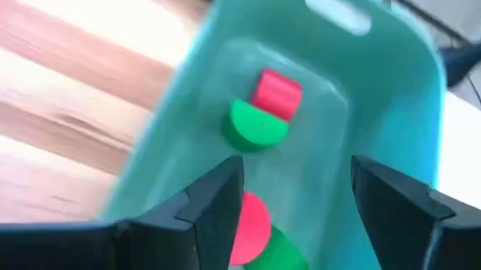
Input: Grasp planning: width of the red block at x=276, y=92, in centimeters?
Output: Around 3.3 centimeters, I'd say.
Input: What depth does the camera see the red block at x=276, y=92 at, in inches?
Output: 7.4 inches or so.
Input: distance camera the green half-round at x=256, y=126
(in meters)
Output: Maybe 0.175 meters.
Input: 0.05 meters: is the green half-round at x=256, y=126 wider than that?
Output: Nope
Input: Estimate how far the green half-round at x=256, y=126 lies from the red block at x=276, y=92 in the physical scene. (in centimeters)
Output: Roughly 3.0 centimeters in a straight line.
